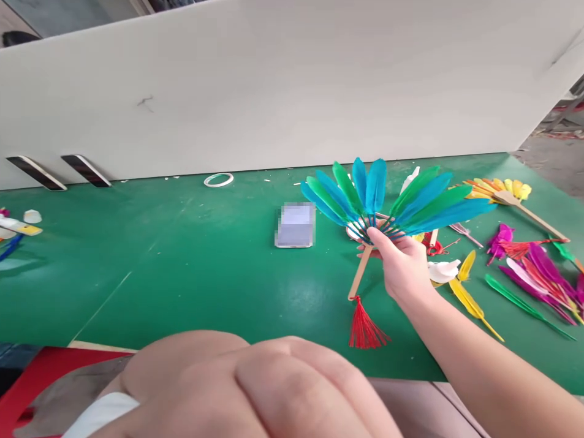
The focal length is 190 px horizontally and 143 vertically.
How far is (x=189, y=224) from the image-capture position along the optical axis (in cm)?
49.7

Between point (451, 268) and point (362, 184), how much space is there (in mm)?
178

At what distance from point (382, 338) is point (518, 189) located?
18.91 inches

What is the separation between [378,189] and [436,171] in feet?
0.191

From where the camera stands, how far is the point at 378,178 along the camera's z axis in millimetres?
201

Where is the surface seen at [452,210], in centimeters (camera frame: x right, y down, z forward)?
(17.2, -1.2, 19.0)

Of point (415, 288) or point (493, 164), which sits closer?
point (415, 288)

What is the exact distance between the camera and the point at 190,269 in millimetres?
402

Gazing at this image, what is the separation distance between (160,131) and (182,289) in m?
0.723

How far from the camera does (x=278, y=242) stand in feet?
1.313

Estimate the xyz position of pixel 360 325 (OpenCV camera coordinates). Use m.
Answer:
(0.096, 0.194, 0.256)

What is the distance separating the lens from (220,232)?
17.89 inches

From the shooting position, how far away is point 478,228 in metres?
0.326

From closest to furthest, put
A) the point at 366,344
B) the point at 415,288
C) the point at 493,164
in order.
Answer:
the point at 415,288 → the point at 366,344 → the point at 493,164

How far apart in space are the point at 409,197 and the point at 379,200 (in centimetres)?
3.3

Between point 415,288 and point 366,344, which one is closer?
point 415,288

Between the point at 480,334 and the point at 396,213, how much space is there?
0.571 ft

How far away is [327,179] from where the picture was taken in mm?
223

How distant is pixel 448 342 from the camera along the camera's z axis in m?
0.173

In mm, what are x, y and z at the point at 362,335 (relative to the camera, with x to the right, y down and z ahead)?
(95, 205, 248)

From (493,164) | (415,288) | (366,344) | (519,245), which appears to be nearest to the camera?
(415,288)

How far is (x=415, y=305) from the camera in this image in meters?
0.187
